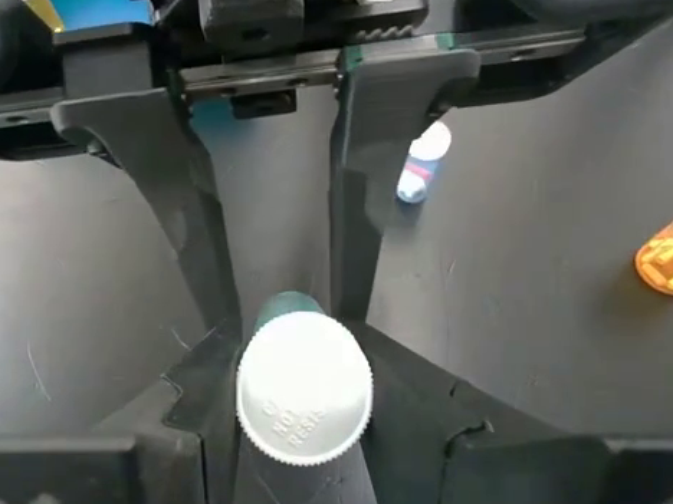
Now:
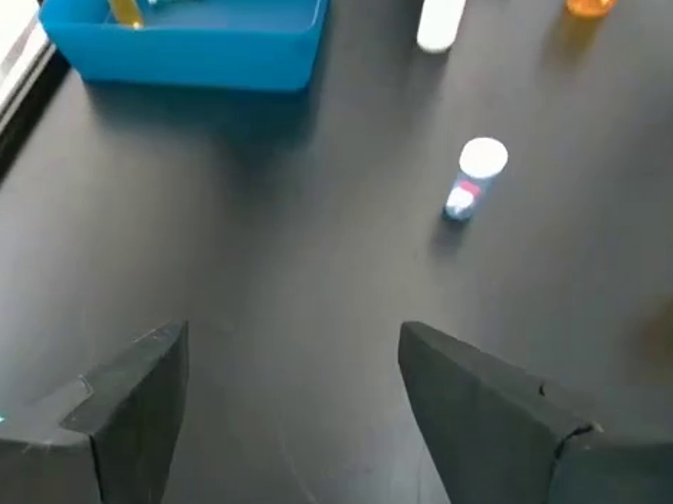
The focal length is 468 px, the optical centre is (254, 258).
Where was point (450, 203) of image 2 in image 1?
[401, 188]
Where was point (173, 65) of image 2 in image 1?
hidden
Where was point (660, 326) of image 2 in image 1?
[619, 291]
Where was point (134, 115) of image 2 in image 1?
hidden
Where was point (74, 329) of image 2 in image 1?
[22, 366]
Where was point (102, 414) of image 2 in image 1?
on the gripper
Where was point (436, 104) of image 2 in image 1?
hidden
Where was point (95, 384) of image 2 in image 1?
on the gripper
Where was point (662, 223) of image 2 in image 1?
[611, 185]
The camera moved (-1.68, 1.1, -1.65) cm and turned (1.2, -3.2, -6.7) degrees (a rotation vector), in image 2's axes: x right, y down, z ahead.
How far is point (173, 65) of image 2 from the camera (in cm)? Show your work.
Same point in image 1: hidden, so can't triangulate
Estimated depth ≈ 41.7 cm
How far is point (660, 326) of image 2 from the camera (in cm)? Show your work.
Same point in image 1: (619, 291)
Lens distortion: small
Without the rotation = (619, 291) rotated by (-1.2, 3.2, 6.7) degrees = (657, 349)
Disparity in y = 349 − 326 = 23 px
Pixels from centre = 349 − 258 = 91 px
Depth = (focal length × move down − pixels from centre × move ahead) ÷ disparity = (468 × 1.1 − 91 × (-1.65)) ÷ 23 = (514.8 − (-150.15)) ÷ 23 = 664.95 ÷ 23 = 28.9 cm
